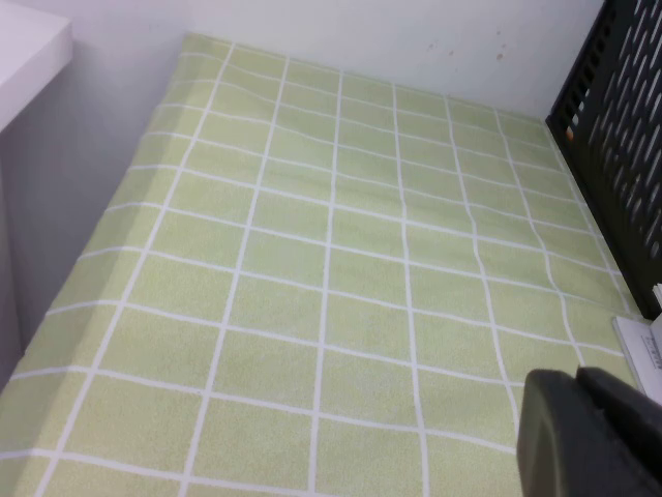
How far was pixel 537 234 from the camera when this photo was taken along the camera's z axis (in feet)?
1.43

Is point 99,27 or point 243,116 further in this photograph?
point 99,27

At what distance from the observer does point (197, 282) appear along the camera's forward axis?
319 millimetres

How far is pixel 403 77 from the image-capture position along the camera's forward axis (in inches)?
22.64

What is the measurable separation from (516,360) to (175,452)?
0.597ft

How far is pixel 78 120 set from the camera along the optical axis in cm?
60.8

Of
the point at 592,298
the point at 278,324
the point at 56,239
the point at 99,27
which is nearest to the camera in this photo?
the point at 278,324

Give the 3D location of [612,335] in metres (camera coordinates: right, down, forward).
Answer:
(0.163, 0.047, 0.369)

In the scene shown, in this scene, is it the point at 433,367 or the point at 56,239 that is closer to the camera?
the point at 433,367

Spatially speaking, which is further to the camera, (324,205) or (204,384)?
(324,205)

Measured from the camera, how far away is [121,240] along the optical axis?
0.33 m

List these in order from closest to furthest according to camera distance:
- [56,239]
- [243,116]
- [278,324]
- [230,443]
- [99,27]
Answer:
[230,443] < [278,324] < [243,116] < [99,27] < [56,239]

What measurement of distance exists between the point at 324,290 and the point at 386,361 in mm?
54

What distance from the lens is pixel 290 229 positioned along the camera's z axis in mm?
372

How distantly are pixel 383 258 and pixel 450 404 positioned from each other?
10.4 cm

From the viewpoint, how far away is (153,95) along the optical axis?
1.936 ft

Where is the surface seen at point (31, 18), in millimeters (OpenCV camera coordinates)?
(-243, -192, 512)

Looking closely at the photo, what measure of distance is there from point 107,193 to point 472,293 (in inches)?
17.30

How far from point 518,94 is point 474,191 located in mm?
172

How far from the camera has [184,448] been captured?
0.25m

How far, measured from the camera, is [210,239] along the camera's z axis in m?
0.35

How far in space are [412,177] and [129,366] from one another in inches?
10.06

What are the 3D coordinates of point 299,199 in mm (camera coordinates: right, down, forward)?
(-21, -35, 398)
